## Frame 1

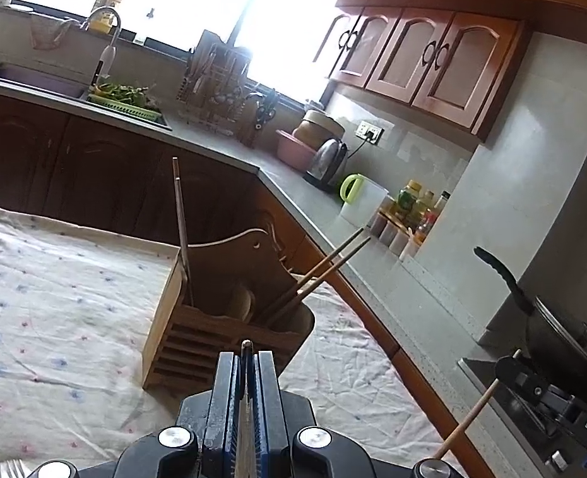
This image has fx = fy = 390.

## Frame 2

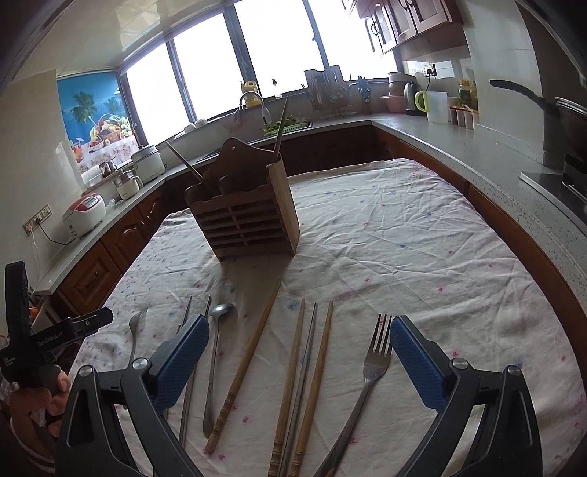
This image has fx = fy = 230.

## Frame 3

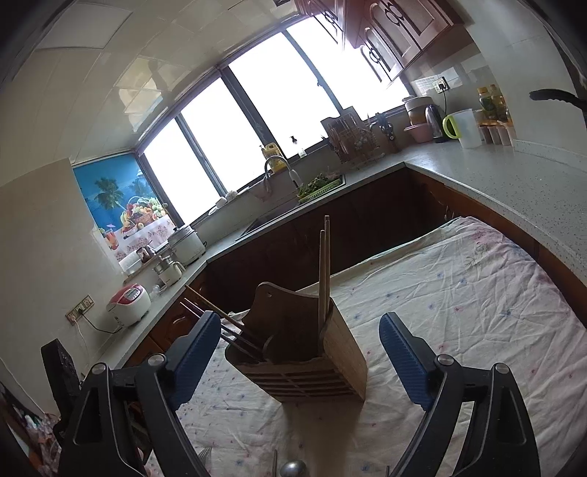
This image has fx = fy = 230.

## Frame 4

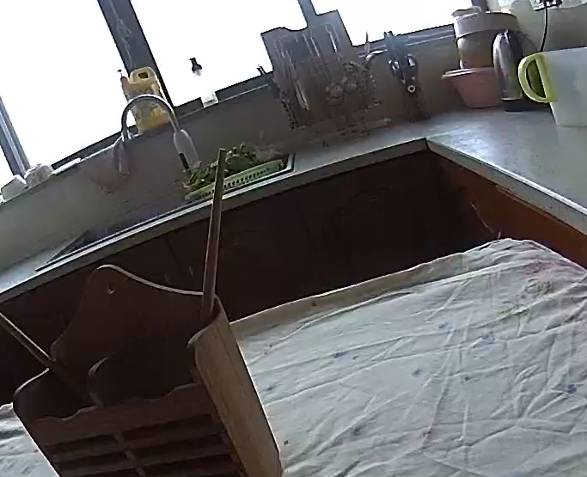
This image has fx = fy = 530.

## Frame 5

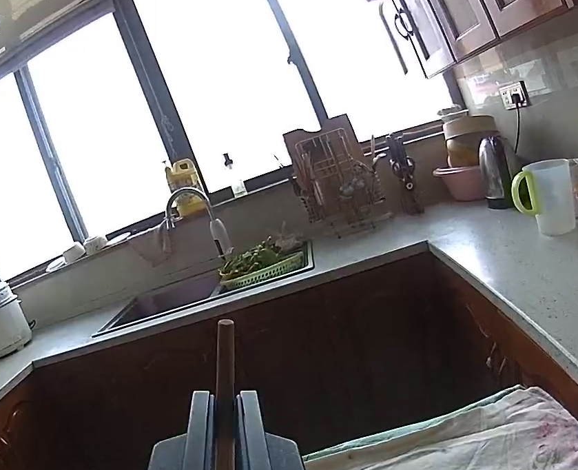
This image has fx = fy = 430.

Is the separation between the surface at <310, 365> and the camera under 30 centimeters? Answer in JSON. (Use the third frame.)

{"value": true}

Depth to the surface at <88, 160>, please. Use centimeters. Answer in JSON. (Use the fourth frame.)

{"value_cm": 185.1}

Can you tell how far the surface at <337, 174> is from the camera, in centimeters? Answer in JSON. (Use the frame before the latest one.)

{"value_cm": 131.8}

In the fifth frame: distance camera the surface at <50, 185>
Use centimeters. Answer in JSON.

{"value_cm": 194.8}

